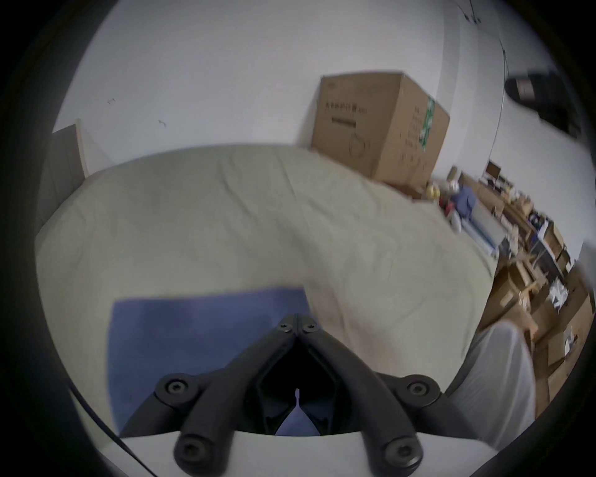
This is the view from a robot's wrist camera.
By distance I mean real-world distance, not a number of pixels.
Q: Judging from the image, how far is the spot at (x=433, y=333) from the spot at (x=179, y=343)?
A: About 13.6 inches
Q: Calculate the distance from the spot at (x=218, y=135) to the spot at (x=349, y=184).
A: About 30.6 inches
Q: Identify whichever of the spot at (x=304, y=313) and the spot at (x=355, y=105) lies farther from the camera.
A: The spot at (x=355, y=105)
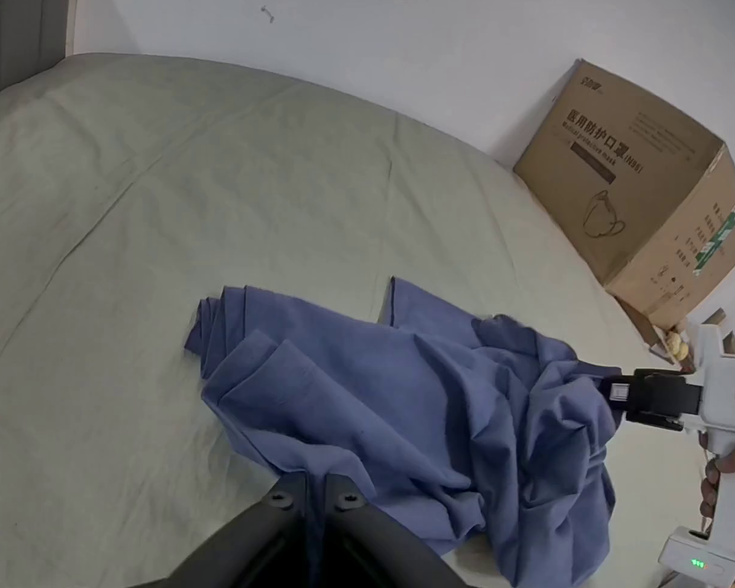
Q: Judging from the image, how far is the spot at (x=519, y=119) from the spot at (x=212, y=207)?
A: About 42.9 inches
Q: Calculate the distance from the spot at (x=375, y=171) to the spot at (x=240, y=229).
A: About 11.1 inches
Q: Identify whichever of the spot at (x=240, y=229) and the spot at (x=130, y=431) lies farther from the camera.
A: The spot at (x=240, y=229)
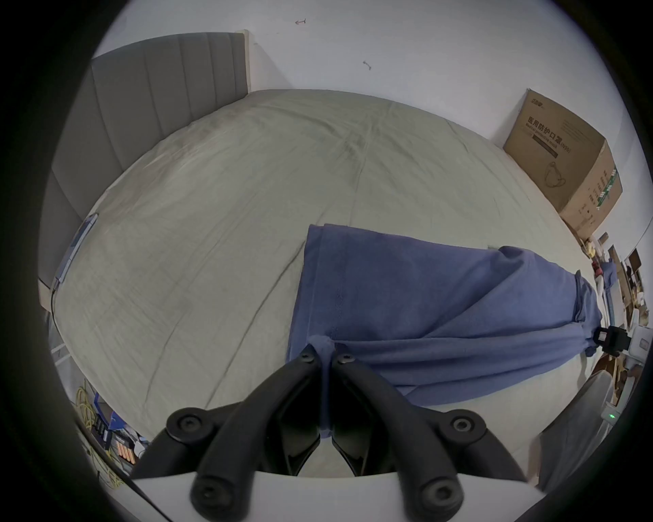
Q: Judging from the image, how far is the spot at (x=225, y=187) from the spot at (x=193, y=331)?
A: About 6.8 inches
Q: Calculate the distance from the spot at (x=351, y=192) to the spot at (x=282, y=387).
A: About 8.0 inches
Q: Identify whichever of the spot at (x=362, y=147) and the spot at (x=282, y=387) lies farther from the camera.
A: The spot at (x=362, y=147)
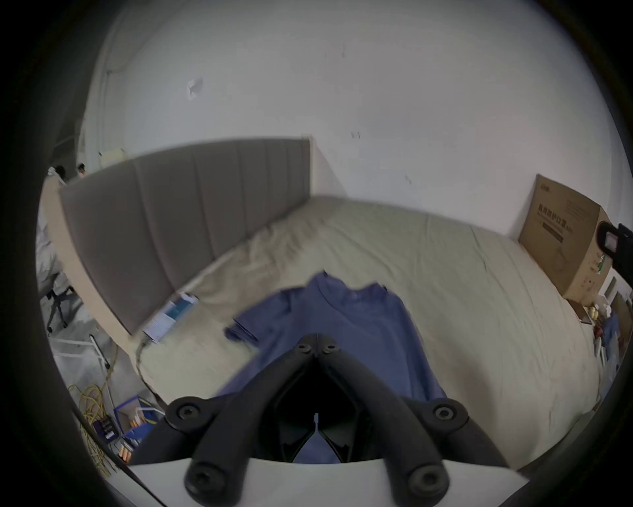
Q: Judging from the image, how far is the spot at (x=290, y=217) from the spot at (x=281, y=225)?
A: About 3.4 inches
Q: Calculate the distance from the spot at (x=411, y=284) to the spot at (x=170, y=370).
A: About 21.9 inches
